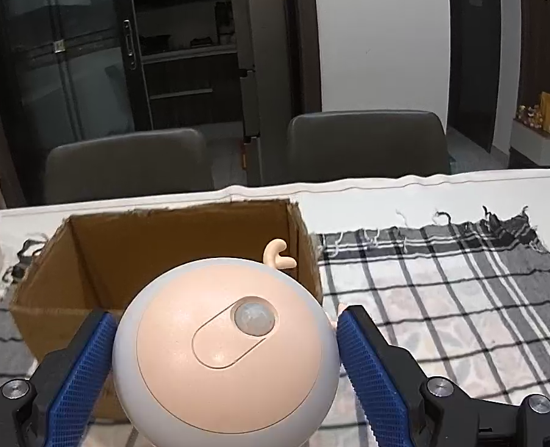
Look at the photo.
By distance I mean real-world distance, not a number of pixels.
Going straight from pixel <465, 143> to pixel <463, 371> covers 314.3 cm.
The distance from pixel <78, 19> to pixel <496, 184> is 161.0 cm.
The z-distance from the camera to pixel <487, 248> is 51.4 cm.
